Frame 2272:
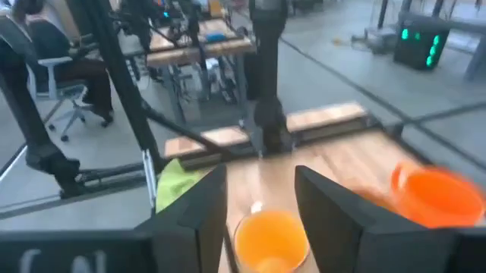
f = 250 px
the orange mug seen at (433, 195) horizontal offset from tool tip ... right: 270 millimetres
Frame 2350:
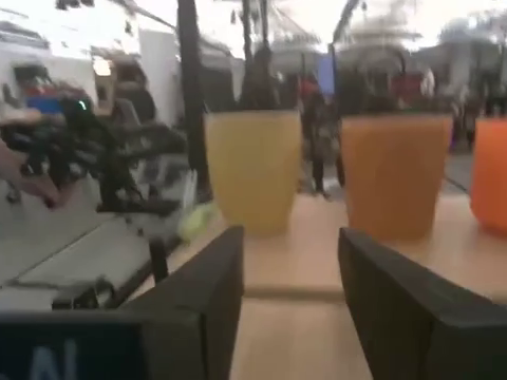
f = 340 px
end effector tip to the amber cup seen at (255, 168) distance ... 184 millimetres
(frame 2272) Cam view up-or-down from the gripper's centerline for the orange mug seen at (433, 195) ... down
